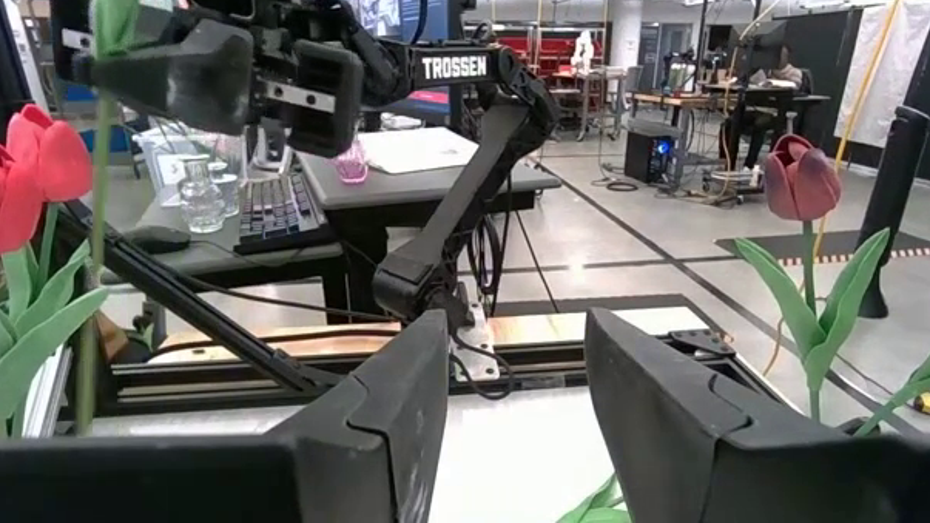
**Drag the long green leaf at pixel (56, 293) horizontally toward the nearest side edge of the frame. Which of its sides is at the front, left or right?**
left

**Suppose the long green leaf moved straight down the image without any sideways drift. Would it end up in the left half of the frame?**
yes

